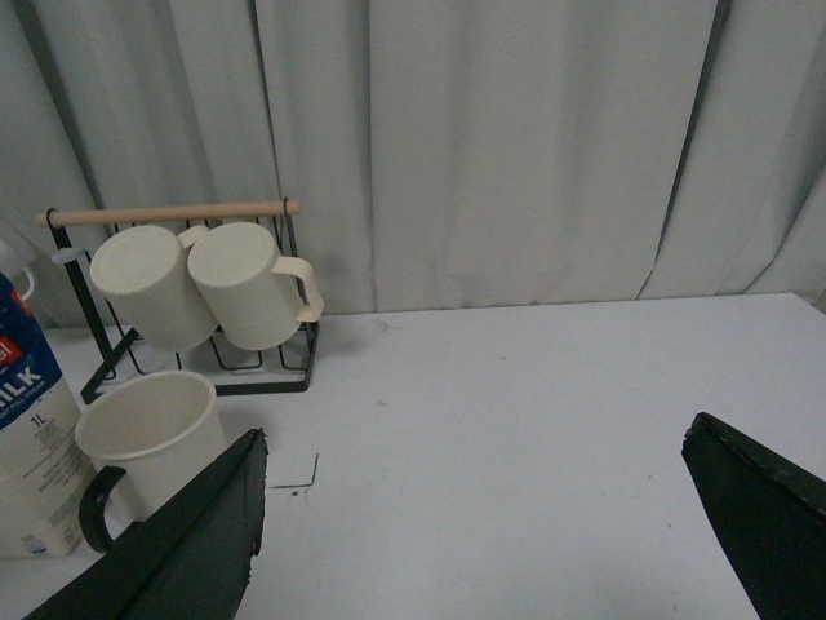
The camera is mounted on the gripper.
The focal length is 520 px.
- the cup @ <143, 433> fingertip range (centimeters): 38
